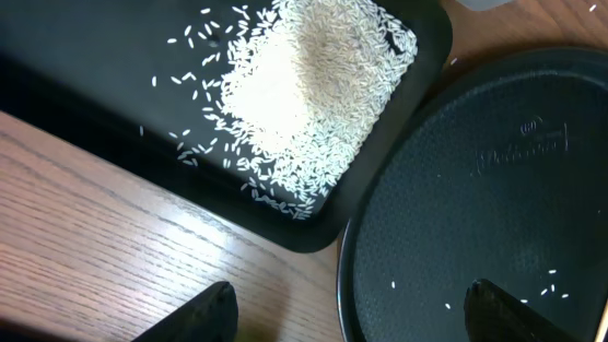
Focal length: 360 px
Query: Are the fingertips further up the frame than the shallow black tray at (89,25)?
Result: No
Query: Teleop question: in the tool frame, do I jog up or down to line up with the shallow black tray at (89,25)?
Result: Up
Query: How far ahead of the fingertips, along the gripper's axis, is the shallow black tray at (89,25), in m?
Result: 0.17 m
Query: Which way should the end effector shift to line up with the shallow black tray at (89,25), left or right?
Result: Left
